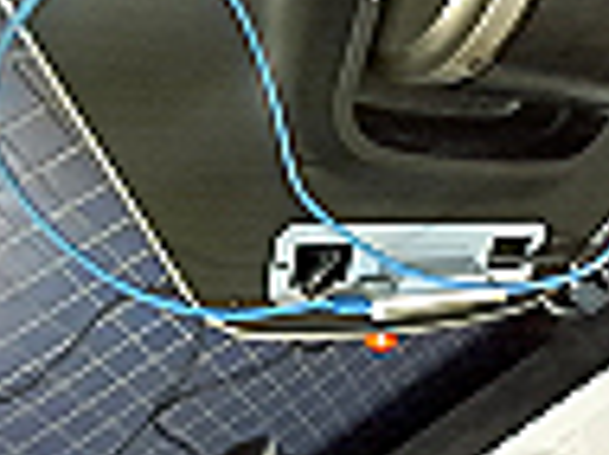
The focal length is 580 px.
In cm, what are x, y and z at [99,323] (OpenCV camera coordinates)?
(-25.3, 12.0, 72.6)

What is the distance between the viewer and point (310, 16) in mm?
281

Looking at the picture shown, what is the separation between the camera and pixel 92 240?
669mm

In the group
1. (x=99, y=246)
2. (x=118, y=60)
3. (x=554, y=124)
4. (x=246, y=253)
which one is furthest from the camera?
(x=99, y=246)

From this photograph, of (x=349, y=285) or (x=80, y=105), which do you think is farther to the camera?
(x=349, y=285)

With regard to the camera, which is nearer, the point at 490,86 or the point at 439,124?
the point at 490,86

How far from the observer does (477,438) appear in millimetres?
851

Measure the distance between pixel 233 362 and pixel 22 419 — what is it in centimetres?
27.9

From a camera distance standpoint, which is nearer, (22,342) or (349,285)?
(349,285)

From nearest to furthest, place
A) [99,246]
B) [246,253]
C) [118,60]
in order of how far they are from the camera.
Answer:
1. [118,60]
2. [246,253]
3. [99,246]

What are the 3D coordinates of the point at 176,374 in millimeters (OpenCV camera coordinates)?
(-179, 208, 817)

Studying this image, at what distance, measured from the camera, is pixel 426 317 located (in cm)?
39.5

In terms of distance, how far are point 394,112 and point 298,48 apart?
0.332ft

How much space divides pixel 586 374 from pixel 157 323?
0.647 m

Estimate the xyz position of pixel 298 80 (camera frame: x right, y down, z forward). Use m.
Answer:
(-0.003, -0.075, 0.295)

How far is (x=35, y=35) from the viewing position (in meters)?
0.242

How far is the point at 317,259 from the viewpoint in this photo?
34.9 cm

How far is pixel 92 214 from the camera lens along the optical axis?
653 mm

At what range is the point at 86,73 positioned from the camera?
0.256 metres

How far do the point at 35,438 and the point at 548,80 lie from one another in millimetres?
764

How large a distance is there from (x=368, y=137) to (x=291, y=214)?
0.208 ft

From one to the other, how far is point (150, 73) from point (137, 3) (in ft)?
0.099

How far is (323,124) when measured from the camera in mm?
307
